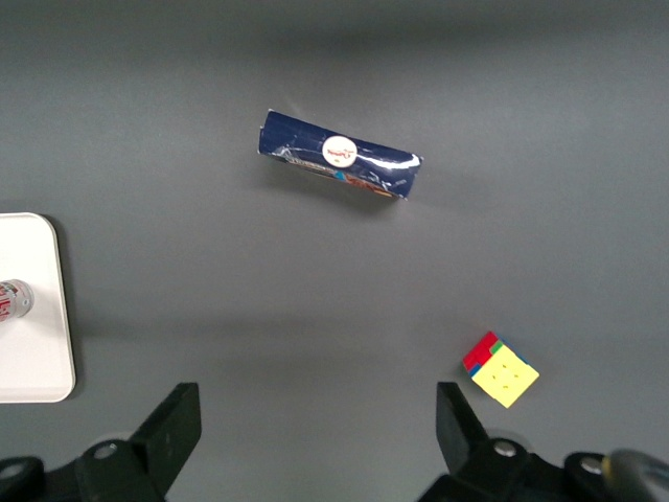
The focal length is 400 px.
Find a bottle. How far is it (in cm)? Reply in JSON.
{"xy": [13, 300], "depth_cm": 52.7}
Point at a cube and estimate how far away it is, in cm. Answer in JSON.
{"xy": [500, 369], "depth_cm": 46.4}
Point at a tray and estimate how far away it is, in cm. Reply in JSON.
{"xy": [40, 345], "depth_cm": 55.9}
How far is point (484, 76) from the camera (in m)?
0.477
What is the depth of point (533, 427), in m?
0.528
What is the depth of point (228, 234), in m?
0.523
